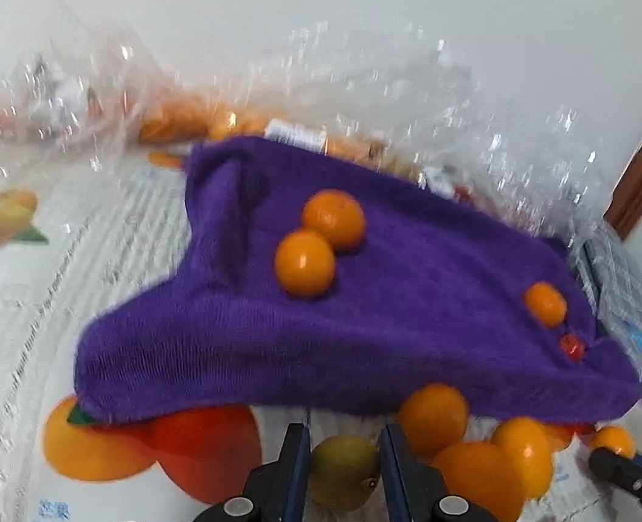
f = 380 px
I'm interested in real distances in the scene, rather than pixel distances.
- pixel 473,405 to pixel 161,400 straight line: 143mm.
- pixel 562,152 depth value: 350mm.
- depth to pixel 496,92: 454mm.
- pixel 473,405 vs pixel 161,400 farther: Pixel 473,405.
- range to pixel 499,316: 255mm.
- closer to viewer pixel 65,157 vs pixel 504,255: Pixel 65,157.
